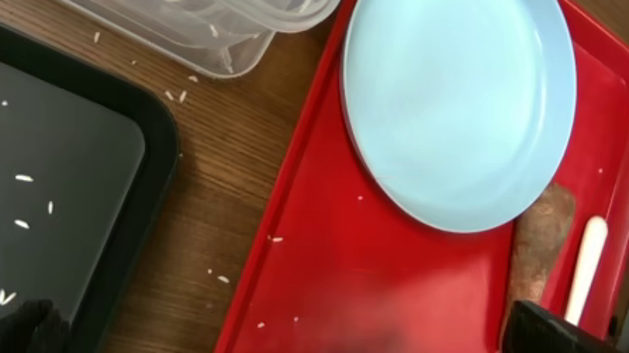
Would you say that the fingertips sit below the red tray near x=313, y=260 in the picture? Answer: Yes.
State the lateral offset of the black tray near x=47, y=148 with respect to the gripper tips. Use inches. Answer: I'd say 4.3 inches to the left.
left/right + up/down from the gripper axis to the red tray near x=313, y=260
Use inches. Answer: Move 0.6 inches to the right and 3.7 inches down.
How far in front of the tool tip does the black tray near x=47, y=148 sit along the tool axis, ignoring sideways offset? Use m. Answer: 0.120 meters or so.
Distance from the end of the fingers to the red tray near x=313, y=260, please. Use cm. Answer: My estimate: 17.0 centimeters.
